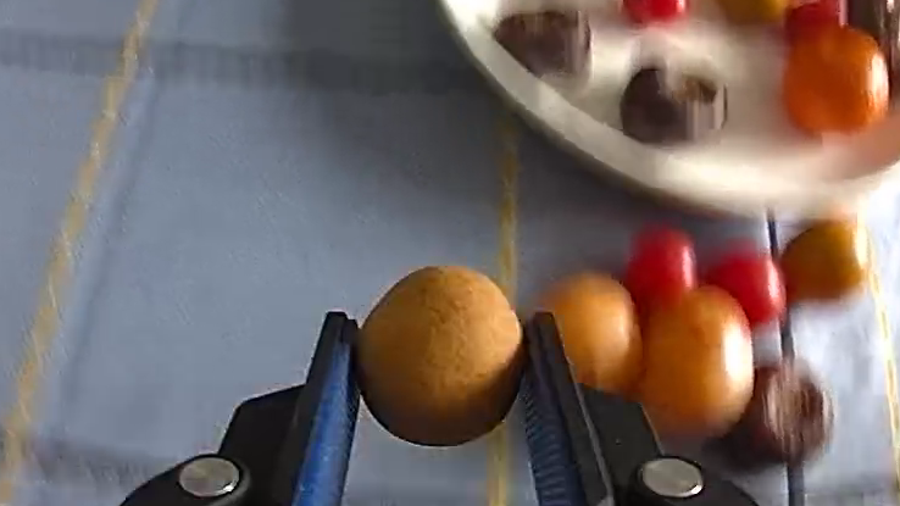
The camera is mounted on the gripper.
From what you can see on screen, is the white plate at <762, 166> up or down from the blue cloth at <118, 89>?
Answer:
Down
Which way should someone move the blue cloth at <118, 89> so it appears centred left-to-right in the photo, with the camera unchanged?
Answer:
Right
Would the robot find the small round brown fruit at <444, 337> too wide for its fingers, which open to 10 millimetres?
Answer:
Yep
In the picture, would the white plate at <762, 166> be moved right or left to get to the small round brown fruit at <444, 337>?
Answer:
Left
Imagine the robot picked up the white plate at <762, 166> and placed it at the small round brown fruit at <444, 337>. Would it have moved the object closer to the camera or farther from the camera?
Answer:
Closer
